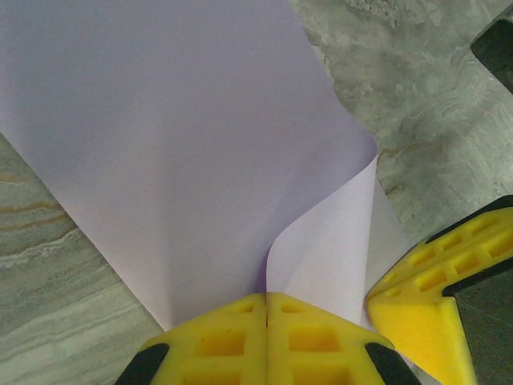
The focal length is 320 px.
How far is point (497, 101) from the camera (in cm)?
19.3
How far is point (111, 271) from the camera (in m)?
0.080
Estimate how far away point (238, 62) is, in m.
0.101
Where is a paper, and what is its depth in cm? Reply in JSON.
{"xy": [184, 124], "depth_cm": 9.1}
